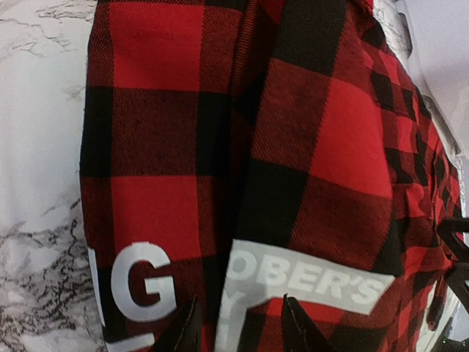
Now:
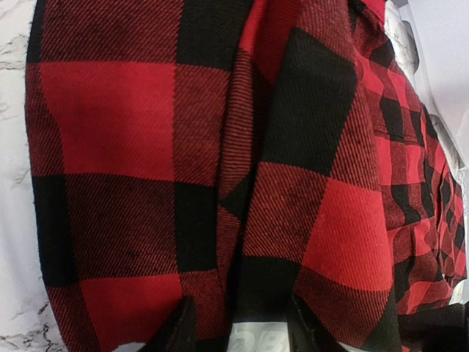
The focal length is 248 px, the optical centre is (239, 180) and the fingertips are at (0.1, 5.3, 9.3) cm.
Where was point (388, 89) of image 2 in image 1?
[378, 65]
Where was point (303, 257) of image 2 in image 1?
[310, 164]
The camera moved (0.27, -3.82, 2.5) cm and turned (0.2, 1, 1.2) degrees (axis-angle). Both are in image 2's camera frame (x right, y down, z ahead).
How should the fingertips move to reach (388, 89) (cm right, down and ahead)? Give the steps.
Match in image 1: (378, 65)
Lens distortion: too large to triangulate
Depth by eye ~ 18.9 cm
Right of the camera ~ 13.7 cm
Down from the camera ~ -8.5 cm
From the fingertips = (right, down, depth) - fingertips = (13.7, -8.5, 18.9) - (0.1, 5.3, 9.3) = (13.6, -13.8, 9.6) cm
Between the fingers? no
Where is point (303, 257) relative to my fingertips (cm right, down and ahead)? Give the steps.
Match in image 1: (310, 164)
Lens distortion: small
With the camera's turn undone = (310, 164) rotated by (-0.2, -1, -1.2) degrees = (305, 164)
Shift in y = 164 - 257 = -93 px
Pixels from centre = 164 - 180 = -16 px
Depth = (focal length * move down - pixels from centre * move ahead) / shift = (248 * (-3.82) - (-16) * 2.5) / (-93) = (-947.36 - (-40)) / (-93) = -907.36 / (-93) = 9.8 cm
Right of the camera ~ 2.7 cm
Down from the camera ~ 3.2 cm
From the fingertips = (right, down, depth) - fingertips = (2.7, 3.2, 9.8) - (0.1, 5.3, 9.3) = (2.6, -2.1, 0.5) cm
Between the fingers? maybe
